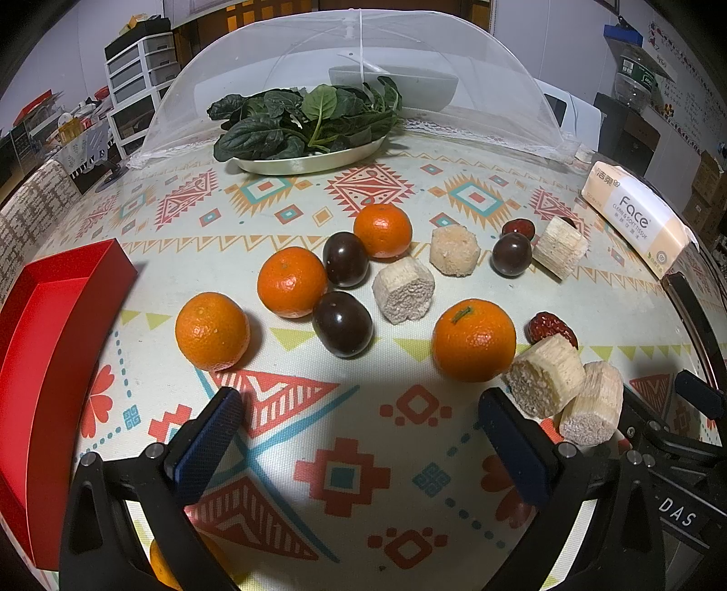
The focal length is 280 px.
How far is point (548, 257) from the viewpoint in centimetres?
14.6

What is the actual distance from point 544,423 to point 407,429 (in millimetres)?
67

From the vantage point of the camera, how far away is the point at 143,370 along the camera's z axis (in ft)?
0.383

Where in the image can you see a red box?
(41,337)

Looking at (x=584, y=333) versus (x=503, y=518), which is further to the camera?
(x=584, y=333)

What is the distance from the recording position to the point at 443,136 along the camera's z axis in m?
0.289

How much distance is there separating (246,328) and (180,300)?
0.068 metres

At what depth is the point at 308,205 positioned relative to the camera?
0.648 feet

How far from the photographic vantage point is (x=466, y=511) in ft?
0.275

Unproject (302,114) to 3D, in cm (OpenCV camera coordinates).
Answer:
(-5.4, -17.7, 20.7)

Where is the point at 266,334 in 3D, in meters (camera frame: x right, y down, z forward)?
(-0.047, 0.013, 0.132)

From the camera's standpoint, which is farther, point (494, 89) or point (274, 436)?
point (494, 89)

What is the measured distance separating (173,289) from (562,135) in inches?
17.60

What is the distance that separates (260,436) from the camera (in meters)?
0.103

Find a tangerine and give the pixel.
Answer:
[159,564]

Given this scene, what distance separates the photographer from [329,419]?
0.357 ft

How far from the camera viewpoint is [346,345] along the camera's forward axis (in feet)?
0.369

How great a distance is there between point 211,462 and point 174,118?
19.38 inches

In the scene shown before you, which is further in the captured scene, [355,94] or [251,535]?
[355,94]

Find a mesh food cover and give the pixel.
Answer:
[355,68]
